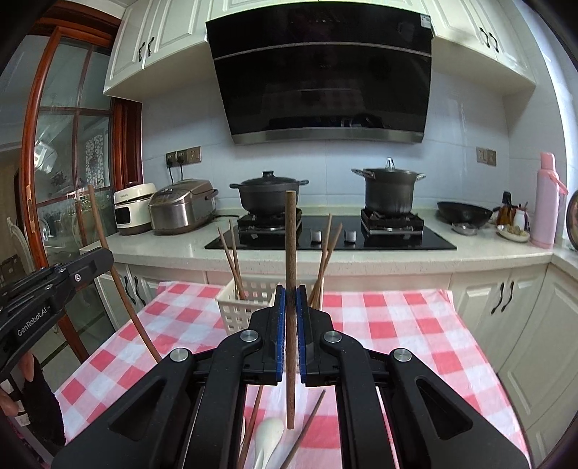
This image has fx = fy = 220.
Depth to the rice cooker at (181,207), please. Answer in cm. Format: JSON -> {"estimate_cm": 83.4}
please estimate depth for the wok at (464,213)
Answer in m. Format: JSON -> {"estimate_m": 0.761}
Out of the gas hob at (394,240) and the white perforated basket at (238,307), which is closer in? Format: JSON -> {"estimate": "white perforated basket"}
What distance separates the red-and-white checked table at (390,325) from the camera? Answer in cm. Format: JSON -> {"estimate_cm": 42.0}
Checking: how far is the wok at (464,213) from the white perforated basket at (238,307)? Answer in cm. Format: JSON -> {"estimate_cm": 98.4}
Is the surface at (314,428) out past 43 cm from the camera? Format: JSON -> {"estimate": false}
